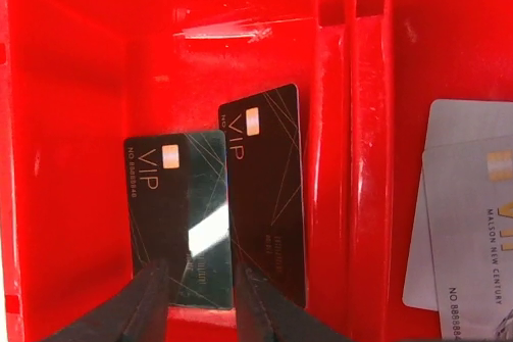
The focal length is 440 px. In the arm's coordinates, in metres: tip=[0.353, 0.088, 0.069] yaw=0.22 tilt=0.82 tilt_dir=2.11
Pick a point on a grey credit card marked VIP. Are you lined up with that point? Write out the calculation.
Grey credit card marked VIP: pixel (174, 162)
Spot straight below the gripper: (241, 245)
Gap right in the picture ≈ -0.036 m
Gap up in the picture ≈ 0.038 m
Picture right, in the arm's axes = (cos(yaw), sin(yaw)) = (cos(0.22), sin(0.22)) = (0.976, 0.218)
Picture up, in the arm's axes = (-sin(yaw), cos(yaw)) = (-0.218, 0.976)
Move = gap right × picture right + gap up × picture up = -0.036 × (0.976, 0.218) + 0.038 × (-0.218, 0.976) = (-0.043, 0.029) m
New position = tip + move = (0.353, 0.088) + (-0.043, 0.029) = (0.310, 0.117) m
Distance to move = √((-0.043)² + 0.029²) = 0.052 m
Lined up (within 0.02 m)? 0.052 ≥ 0.02, so no
